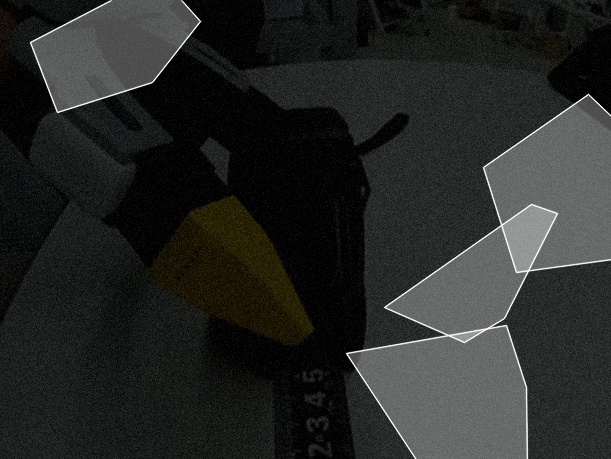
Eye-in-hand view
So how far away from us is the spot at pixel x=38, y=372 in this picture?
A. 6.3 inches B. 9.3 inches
A.
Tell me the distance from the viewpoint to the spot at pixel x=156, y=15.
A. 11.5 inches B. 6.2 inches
B.
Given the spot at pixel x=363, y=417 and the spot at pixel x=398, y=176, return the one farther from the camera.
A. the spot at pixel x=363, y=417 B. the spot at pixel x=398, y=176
B.
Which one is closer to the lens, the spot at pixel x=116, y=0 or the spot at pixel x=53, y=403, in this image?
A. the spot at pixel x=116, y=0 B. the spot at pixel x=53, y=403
A.
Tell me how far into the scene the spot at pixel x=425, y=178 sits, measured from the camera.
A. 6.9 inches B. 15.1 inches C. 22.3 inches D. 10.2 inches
D.
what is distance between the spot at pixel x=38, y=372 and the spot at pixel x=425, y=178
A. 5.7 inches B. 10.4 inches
B.
